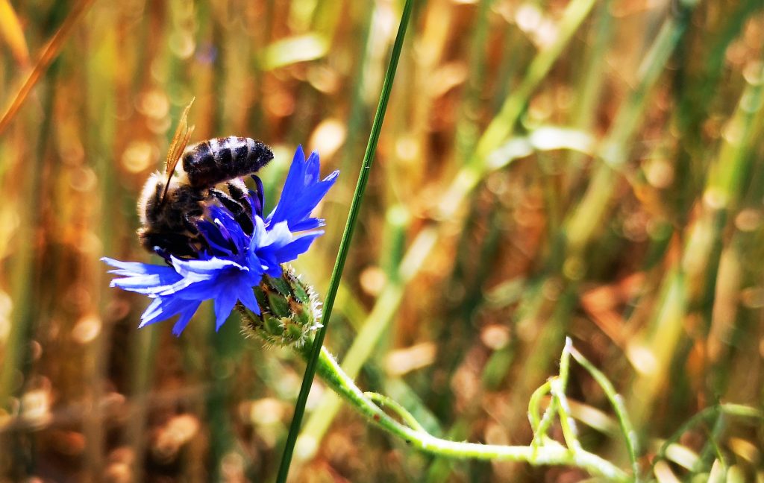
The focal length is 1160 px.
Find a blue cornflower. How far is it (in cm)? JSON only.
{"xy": [232, 252], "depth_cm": 13.6}
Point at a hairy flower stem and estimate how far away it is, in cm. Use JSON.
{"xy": [456, 448], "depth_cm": 13.1}
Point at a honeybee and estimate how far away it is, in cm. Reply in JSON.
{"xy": [197, 190], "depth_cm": 14.7}
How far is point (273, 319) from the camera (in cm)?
13.2
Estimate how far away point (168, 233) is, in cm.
14.6
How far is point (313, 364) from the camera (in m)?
0.130
